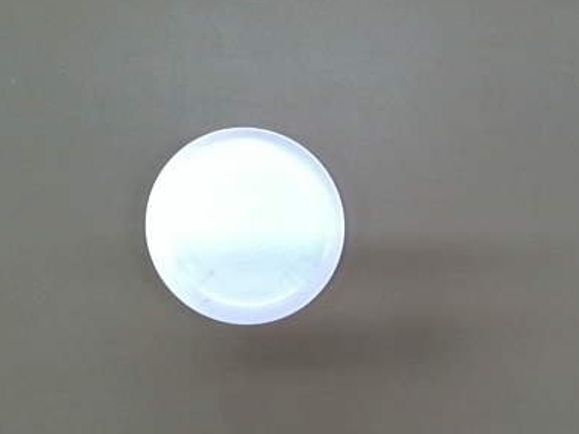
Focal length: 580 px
### Depth reading at the point at (x=3, y=11)? Answer in inches.
21.5 inches.

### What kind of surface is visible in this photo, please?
A plain, grey-brown flat surface.

### What depth would a depth sensor at the camera report for the small white plate at (x=245, y=226)? Answer in inches.
21.8 inches.

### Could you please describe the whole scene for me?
A single round white plate with a raised rim sits on a plain grey-brown surface, seen from above. Its middle is brightly lit and looks washed out, and soft shadows fall on the surface below and to the right of it. Nothing else is in view.

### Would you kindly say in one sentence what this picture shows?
The picture shows an empty, round white plate viewed from above on a plain grey-brown surface.

